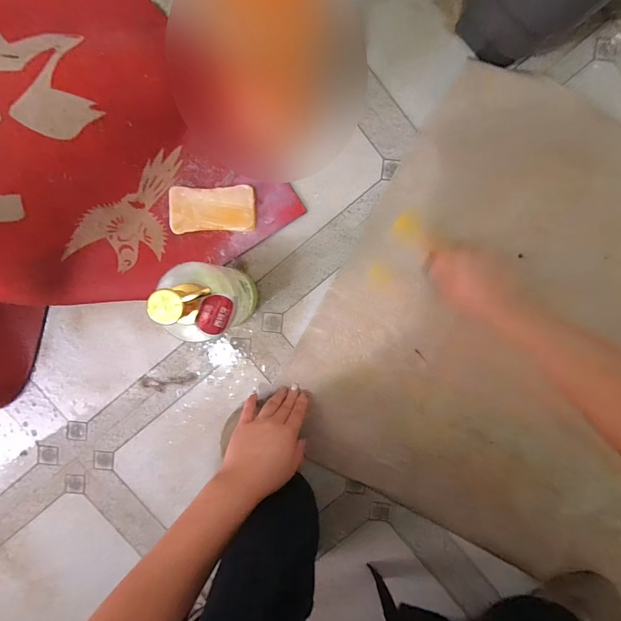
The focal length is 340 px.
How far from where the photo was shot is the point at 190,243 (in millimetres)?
442

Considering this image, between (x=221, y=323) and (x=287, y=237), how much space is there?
0.637 ft

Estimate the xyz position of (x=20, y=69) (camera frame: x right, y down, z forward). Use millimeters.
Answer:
(-288, -240, 340)

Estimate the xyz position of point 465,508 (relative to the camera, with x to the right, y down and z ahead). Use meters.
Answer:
(0.222, 0.283, 0.487)

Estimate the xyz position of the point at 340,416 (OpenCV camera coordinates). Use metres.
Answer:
(0.041, 0.147, 0.474)

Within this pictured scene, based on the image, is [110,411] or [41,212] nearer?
[41,212]

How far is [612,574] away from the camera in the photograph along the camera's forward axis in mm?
457

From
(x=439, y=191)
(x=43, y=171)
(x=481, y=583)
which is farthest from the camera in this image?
(x=481, y=583)

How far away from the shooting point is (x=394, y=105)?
43.3 centimetres

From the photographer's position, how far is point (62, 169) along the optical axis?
1.216 feet

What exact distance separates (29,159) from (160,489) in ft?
1.416

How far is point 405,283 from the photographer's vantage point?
17.48 inches

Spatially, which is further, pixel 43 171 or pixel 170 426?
pixel 170 426

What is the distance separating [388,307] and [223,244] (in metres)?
0.231

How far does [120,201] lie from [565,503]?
715 millimetres

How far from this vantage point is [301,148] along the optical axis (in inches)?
16.80

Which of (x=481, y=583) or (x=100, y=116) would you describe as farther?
(x=481, y=583)

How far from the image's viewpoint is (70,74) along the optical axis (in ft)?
1.165

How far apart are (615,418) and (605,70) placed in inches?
17.60

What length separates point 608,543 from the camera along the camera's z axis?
1.522 feet

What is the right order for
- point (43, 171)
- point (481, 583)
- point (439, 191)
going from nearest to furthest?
1. point (43, 171)
2. point (439, 191)
3. point (481, 583)

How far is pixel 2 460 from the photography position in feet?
1.549

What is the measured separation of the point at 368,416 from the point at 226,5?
1.673 feet
